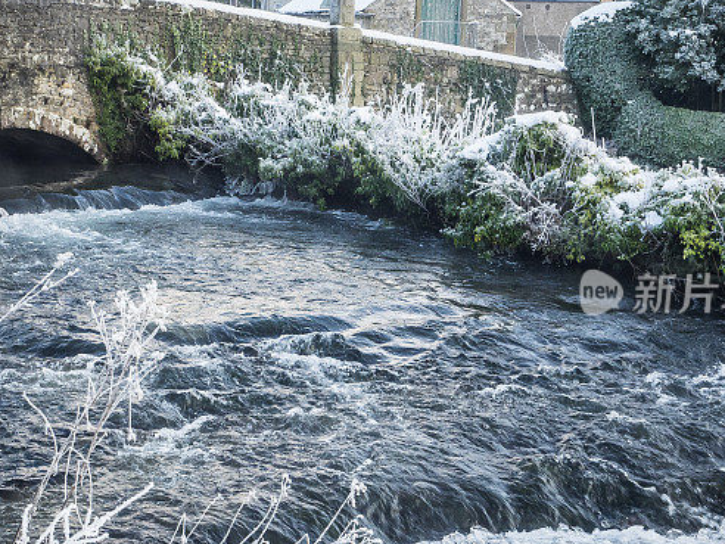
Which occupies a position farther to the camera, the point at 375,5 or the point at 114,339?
the point at 375,5

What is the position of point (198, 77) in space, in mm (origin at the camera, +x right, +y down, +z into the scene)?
(-2583, -3054, 14866)

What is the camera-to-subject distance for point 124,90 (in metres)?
14.2

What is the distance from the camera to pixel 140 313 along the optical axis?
2.75m

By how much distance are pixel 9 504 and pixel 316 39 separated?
44.4ft

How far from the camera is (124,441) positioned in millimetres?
5158

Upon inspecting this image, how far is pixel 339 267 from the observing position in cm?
992

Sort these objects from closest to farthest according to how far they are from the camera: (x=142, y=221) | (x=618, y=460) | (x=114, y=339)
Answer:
(x=114, y=339) → (x=618, y=460) → (x=142, y=221)

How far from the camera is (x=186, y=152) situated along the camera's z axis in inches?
593

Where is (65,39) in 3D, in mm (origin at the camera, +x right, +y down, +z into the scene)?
(-4229, -3315, 13399)

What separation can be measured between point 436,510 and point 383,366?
7.27 feet

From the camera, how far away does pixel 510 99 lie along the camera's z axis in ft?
62.6

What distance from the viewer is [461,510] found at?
15.5 feet

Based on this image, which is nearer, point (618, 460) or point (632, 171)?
point (618, 460)

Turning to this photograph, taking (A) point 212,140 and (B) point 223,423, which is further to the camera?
(A) point 212,140

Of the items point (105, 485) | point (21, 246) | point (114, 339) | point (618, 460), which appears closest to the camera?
point (114, 339)

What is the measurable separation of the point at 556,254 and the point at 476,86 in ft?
31.3

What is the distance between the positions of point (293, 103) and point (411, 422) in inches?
339

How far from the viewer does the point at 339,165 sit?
43.1 ft

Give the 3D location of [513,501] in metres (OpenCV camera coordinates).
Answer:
(0.77, 1.17, 4.84)

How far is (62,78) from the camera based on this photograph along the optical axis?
44.1 ft

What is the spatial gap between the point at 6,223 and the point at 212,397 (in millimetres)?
6261

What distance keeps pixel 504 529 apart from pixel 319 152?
9.24 meters
